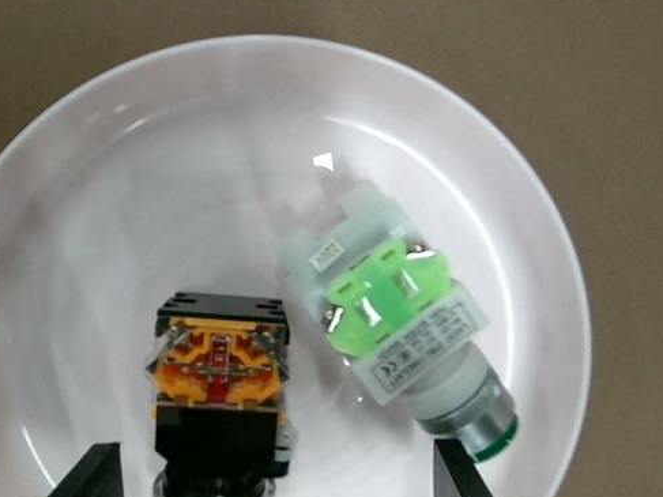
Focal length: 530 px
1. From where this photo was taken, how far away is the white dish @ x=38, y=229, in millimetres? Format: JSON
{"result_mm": 145}
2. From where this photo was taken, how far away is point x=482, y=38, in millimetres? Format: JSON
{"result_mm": 160}
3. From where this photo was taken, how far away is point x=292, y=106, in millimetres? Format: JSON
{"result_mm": 149}
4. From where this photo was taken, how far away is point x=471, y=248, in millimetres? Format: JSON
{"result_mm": 160}
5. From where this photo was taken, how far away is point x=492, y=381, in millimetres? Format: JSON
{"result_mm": 143}
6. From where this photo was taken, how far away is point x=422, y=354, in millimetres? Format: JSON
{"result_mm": 136}
